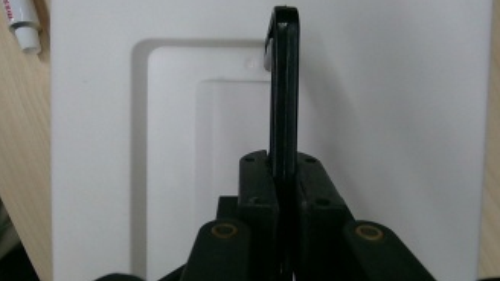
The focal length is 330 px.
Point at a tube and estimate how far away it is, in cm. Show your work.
Pixel: (16, 6)
Endpoints: (6, 14), (33, 5)
Apparent span = sqrt((33 - 6)**2 + (14 - 5)**2) = 28 px
Actual span ~ 2.0 cm
Depth = focal length * actual span / apparent span = 330 * 2.0 / 28 = 23.6 cm
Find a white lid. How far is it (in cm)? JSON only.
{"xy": [395, 84], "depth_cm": 17.0}
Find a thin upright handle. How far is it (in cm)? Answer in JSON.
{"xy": [284, 84], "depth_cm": 8.7}
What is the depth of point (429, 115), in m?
0.170
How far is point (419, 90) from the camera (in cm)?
16.9
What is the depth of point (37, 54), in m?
0.265
